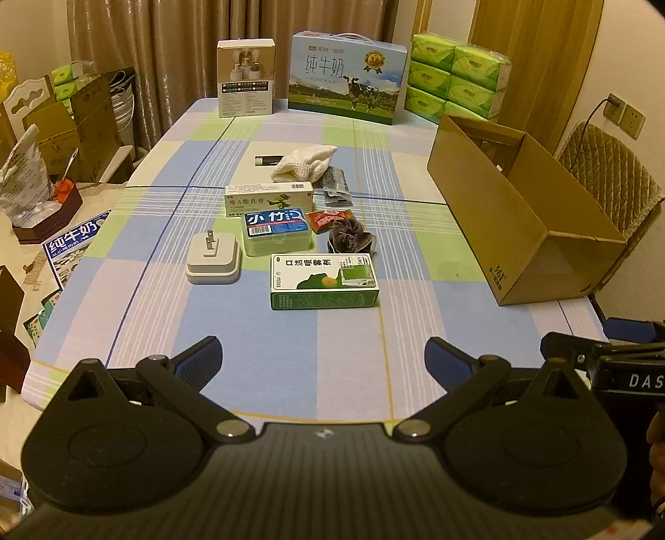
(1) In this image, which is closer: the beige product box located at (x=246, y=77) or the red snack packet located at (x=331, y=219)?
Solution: The red snack packet.
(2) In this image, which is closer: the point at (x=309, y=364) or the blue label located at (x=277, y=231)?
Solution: The point at (x=309, y=364).
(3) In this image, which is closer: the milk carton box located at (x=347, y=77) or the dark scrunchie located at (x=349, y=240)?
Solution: The dark scrunchie.
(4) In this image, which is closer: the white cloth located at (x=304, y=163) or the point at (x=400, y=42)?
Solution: The white cloth located at (x=304, y=163).
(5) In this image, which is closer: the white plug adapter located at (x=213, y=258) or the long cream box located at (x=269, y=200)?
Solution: The white plug adapter.
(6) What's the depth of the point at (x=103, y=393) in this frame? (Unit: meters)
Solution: Approx. 0.064 m.
